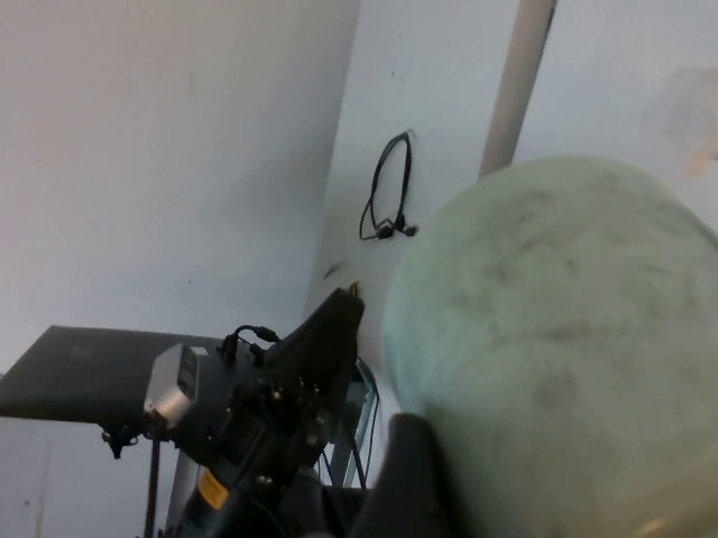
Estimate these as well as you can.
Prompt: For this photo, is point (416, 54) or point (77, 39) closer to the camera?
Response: Point (416, 54)

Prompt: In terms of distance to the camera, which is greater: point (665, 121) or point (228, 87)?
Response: Point (228, 87)

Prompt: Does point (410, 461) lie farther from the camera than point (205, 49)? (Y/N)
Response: N

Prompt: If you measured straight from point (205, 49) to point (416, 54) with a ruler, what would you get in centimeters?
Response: 70.5 centimetres

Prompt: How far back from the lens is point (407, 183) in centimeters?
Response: 84.2 centimetres

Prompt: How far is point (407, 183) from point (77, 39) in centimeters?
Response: 89.3 centimetres

